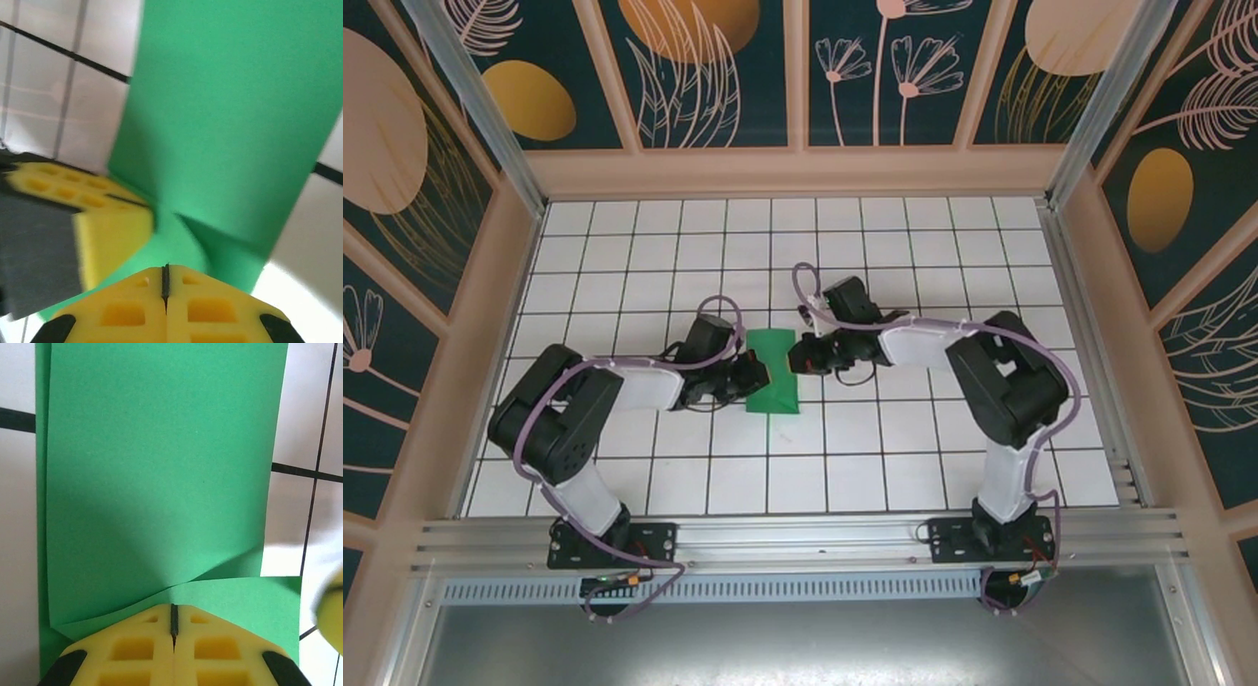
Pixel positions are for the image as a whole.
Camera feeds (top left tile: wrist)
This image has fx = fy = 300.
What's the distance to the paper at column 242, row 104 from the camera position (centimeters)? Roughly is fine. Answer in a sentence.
The range from the camera to the paper at column 242, row 104 is 11 cm.
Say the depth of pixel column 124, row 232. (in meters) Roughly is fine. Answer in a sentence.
Measured from the camera, pixel column 124, row 232 is 0.12 m away.
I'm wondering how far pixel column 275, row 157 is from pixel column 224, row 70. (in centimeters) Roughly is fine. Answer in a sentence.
The distance from pixel column 224, row 70 to pixel column 275, row 157 is 4 cm.
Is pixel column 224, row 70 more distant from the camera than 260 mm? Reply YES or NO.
NO.
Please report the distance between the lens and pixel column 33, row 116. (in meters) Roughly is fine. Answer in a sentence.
Along the camera's viewing axis, pixel column 33, row 116 is 0.22 m out.
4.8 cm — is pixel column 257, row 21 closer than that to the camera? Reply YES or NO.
NO.
